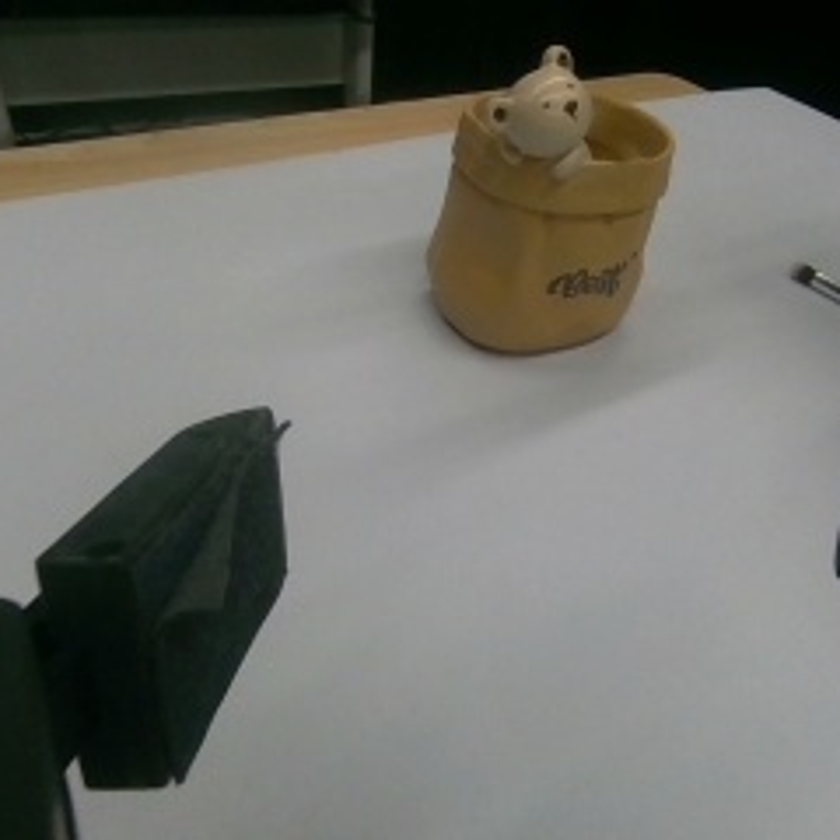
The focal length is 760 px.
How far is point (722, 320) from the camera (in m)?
0.334
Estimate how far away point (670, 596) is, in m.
0.217
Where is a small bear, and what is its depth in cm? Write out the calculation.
Location: (540, 110)
Edge pixels: (525, 78), (570, 173)
Size in pixels = sqrt((570 - 525)^2 + (173 - 78)^2) = 105 px
Physical size: about 3.2 cm
Distance from the camera = focal length * physical size / size in pixels = 760 * 3.2 / 105 = 23.2 cm
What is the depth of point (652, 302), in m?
0.338
